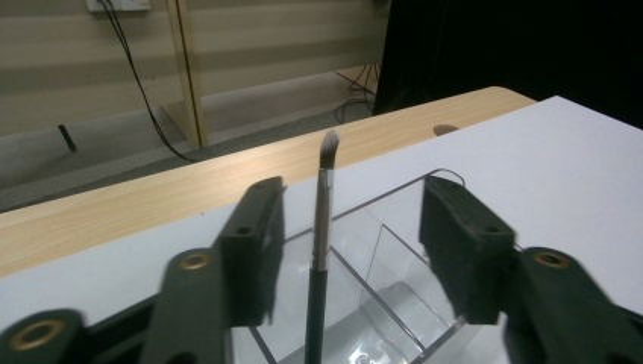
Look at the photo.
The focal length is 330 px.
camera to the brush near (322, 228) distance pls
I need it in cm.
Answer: around 10.7 cm
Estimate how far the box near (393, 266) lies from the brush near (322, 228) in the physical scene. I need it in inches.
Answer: around 3.2 in
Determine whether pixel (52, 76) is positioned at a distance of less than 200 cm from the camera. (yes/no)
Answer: yes
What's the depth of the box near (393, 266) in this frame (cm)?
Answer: around 17.2 cm
